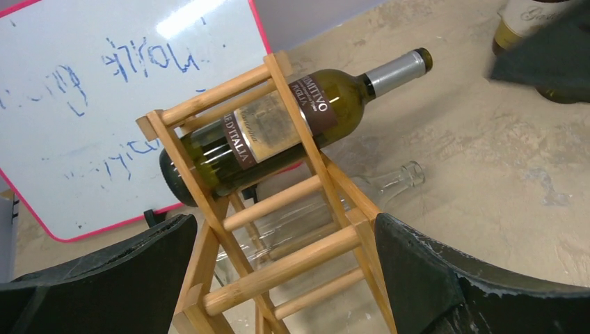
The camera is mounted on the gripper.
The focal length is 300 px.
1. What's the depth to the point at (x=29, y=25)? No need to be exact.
Along the camera's viewing axis, the point at (x=29, y=25) is 35 centimetres out.
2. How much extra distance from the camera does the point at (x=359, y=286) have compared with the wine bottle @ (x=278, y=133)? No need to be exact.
The camera's distance to the point at (x=359, y=286) is greater than its distance to the wine bottle @ (x=278, y=133) by 10 centimetres.
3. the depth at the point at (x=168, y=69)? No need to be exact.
The point at (x=168, y=69) sits 37 centimetres from the camera.
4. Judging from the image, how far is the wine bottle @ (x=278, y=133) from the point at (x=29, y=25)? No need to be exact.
distance from the wine bottle @ (x=278, y=133) to the point at (x=29, y=25) is roughly 34 centimetres
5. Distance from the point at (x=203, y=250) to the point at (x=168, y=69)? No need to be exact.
Measured point to point, the point at (x=168, y=69) and the point at (x=203, y=250) are 25 centimetres apart.
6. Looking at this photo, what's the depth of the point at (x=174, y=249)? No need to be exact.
The camera sees the point at (x=174, y=249) at a depth of 12 centimetres.
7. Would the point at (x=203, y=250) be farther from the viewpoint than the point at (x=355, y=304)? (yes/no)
no
